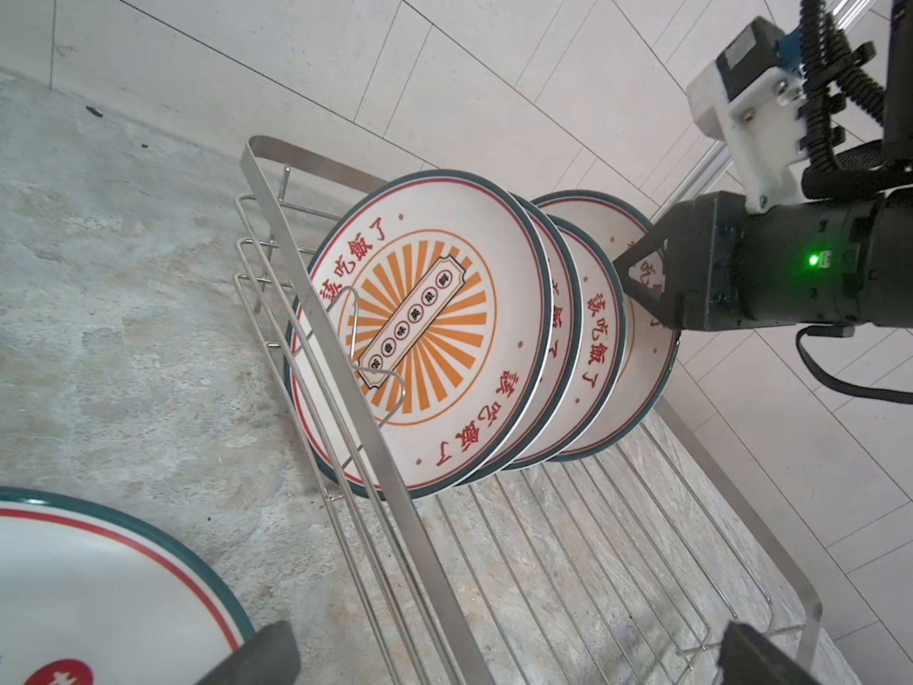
Imagine someone sliding the dish rack at 552,588 over to the plate at 61,619. Right or left, in the image? -> left
To reach where the plate at 61,619 sits, must the dish rack at 552,588 move closer to the camera or farther from the camera? -> closer
